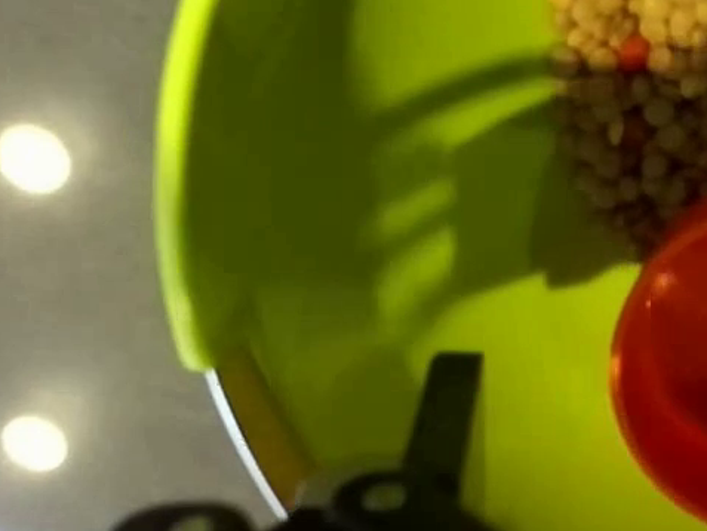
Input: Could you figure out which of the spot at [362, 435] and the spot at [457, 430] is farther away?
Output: the spot at [362, 435]
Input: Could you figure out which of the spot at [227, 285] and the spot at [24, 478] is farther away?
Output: the spot at [24, 478]
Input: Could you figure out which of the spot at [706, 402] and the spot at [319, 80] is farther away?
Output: the spot at [706, 402]
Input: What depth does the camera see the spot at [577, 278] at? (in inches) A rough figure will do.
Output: 8 in
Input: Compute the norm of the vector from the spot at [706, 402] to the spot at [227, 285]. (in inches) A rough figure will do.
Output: 4 in
